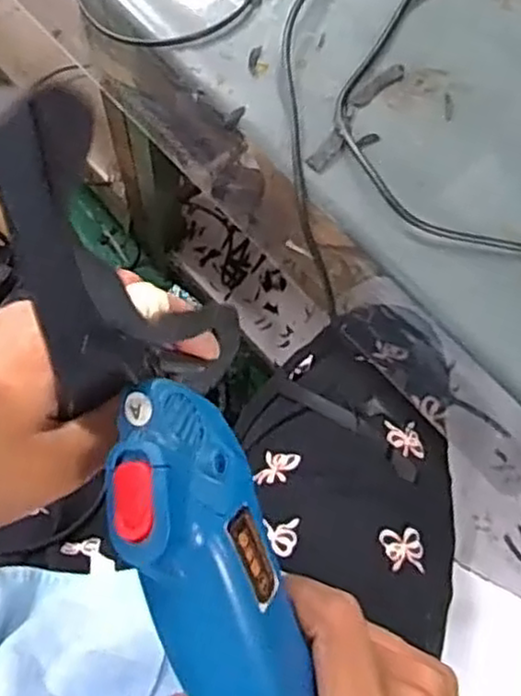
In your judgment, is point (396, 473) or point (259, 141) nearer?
point (259, 141)

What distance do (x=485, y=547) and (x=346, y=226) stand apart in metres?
0.780

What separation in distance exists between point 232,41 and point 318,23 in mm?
59

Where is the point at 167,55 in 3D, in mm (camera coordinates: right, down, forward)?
(-59, -188, 446)

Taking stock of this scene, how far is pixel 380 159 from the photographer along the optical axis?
1.441 feet

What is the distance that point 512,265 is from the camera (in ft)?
1.431

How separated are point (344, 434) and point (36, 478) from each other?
314 mm

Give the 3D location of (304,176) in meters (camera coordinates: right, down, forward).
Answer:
(0.026, -0.104, 0.434)

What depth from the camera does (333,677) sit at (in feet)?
0.832

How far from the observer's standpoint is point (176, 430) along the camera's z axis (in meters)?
0.229

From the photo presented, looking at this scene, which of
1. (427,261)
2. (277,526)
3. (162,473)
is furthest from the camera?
(277,526)

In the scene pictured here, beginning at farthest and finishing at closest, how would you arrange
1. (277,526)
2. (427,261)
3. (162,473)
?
(277,526) → (427,261) → (162,473)

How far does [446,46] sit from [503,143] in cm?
7.4

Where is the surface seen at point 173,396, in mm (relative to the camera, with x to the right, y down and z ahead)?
(-28, 15, 230)

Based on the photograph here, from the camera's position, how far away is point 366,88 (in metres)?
0.448

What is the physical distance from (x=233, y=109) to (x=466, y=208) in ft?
0.500

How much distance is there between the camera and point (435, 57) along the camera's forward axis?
458 millimetres

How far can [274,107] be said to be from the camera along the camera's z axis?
1.451 feet

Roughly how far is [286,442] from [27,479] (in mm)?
316

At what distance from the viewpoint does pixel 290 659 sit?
0.835ft

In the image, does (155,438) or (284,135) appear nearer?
(155,438)

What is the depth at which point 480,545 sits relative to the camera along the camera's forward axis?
1092mm

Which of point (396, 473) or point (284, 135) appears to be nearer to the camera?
point (284, 135)
